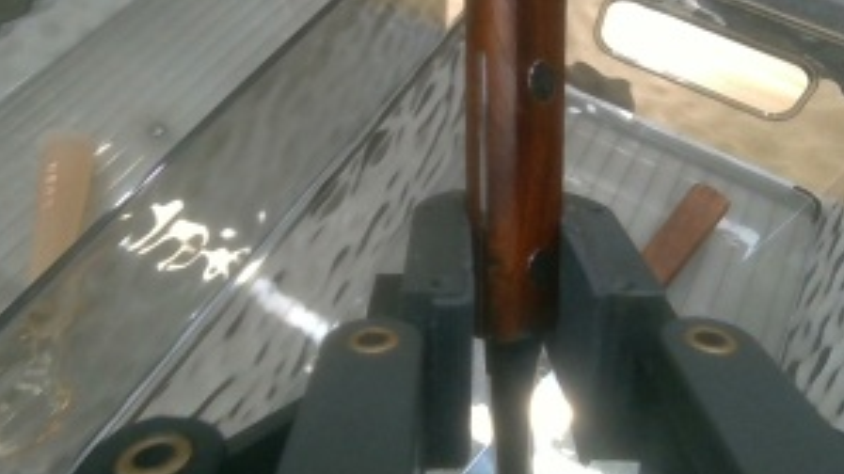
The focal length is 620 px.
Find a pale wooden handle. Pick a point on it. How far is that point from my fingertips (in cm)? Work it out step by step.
Where the fingertips would meet: at (502, 236), depth ~ 11.2 cm
Pale wooden handle: at (66, 165), depth ~ 24.3 cm
Forward = object depth - fingertip depth = 24.3 - 11.2 = 13.1 cm
Right of the fingertips ~ -16.3 cm
Down from the fingertips ~ -2.1 cm
Distance = sqrt(forward**2 + right**2 + down**2) = sqrt(13.1**2 + (-16.3)**2 + (-2.1)**2) = 21.0 cm
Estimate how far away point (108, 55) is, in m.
0.294
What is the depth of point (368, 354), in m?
0.066
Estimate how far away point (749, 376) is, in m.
0.062
